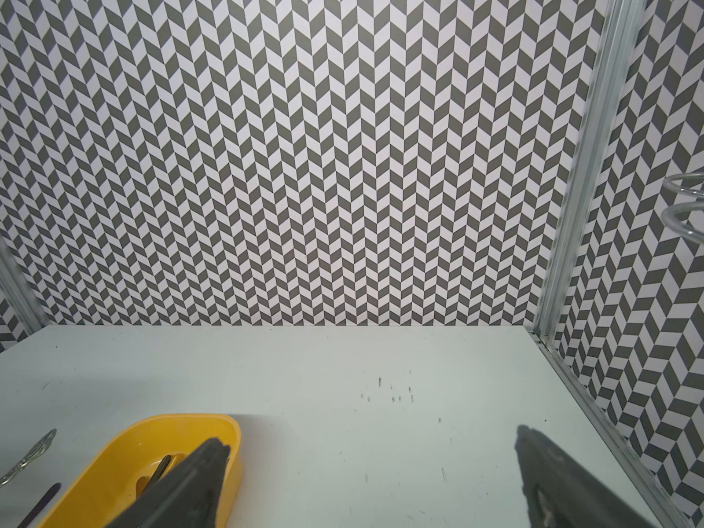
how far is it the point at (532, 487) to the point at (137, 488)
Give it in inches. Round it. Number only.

19

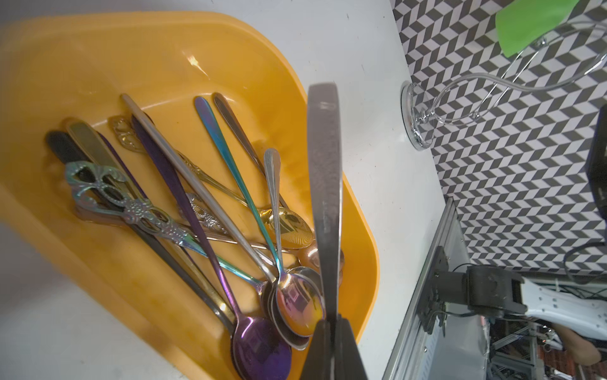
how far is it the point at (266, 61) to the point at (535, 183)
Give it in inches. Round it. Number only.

27

